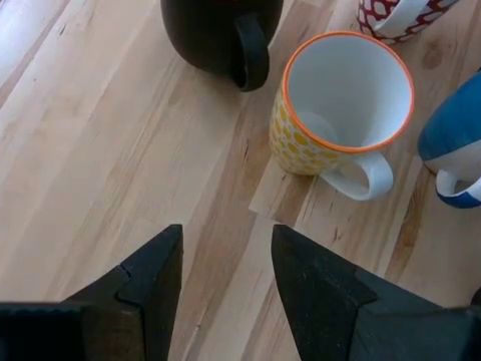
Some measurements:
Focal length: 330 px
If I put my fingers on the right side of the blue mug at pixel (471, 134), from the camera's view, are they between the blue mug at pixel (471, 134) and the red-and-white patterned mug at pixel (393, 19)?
no
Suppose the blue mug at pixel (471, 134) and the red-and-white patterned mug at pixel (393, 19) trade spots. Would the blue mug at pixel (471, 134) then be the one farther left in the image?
yes
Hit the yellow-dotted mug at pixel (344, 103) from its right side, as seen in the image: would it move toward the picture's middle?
yes
